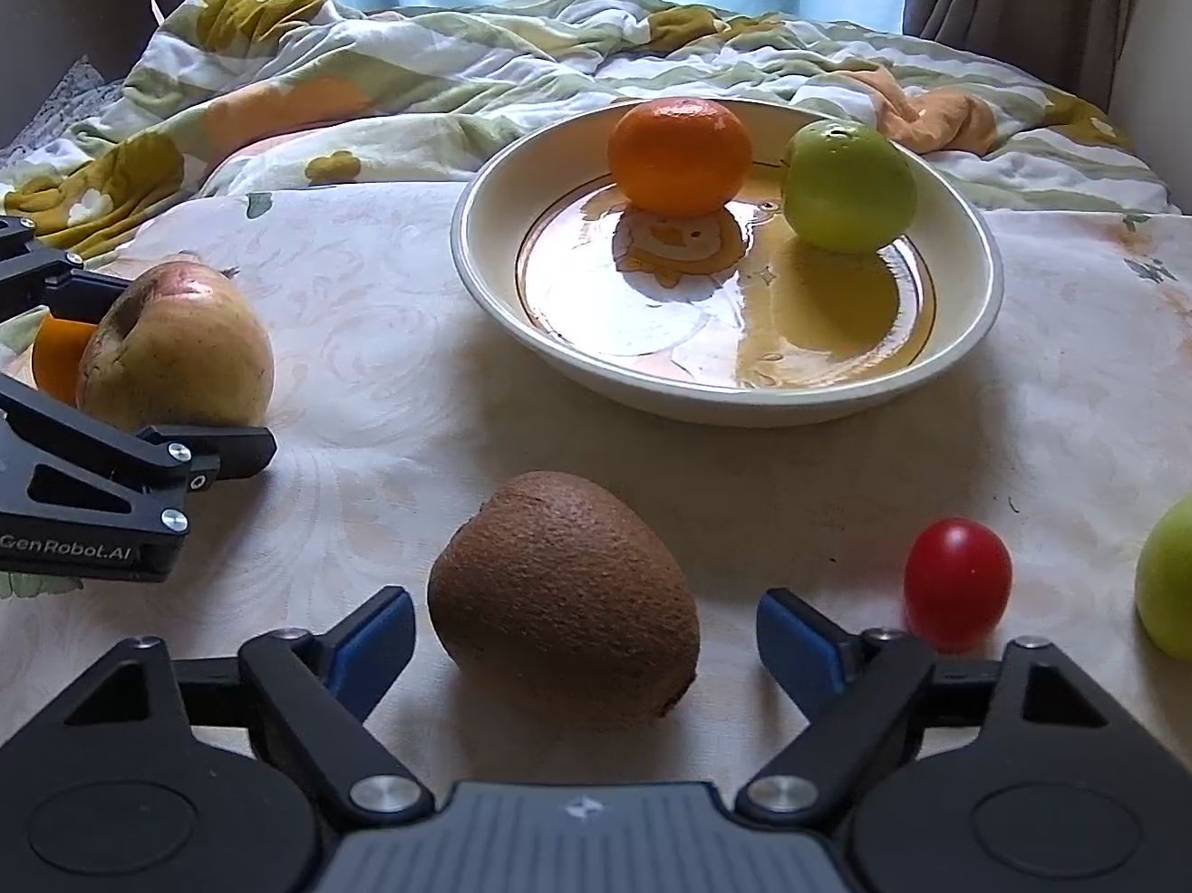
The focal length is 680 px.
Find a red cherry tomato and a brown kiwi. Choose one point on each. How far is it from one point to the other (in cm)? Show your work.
Red cherry tomato: pixel (958, 583), depth ≈ 13.8 cm
Brown kiwi: pixel (567, 597), depth ≈ 11.0 cm
Offset across the image ≈ 9.1 cm
Depth offset = 13.8 - 11.0 = 2.8 cm
Straight-line distance = sqrt(offset across the image^2 + depth offset^2) = sqrt(9.1^2 + 2.8^2) = 9.5 cm
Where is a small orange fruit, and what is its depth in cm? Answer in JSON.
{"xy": [57, 358], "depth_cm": 19.6}
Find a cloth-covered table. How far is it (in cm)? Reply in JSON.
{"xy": [392, 444], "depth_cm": 20.4}
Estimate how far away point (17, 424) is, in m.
0.12
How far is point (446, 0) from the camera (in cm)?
125.6
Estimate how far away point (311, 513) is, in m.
0.19
